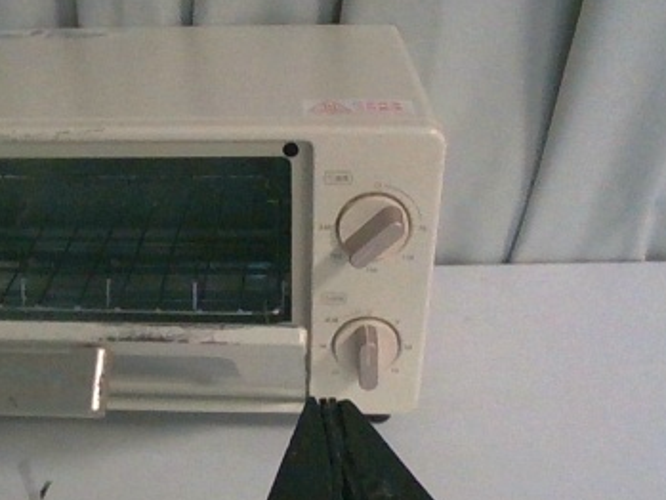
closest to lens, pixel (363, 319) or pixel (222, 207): Pixel (363, 319).
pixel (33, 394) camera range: 28.6 cm.
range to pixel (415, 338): 41.5 cm.
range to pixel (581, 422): 49.3 cm.
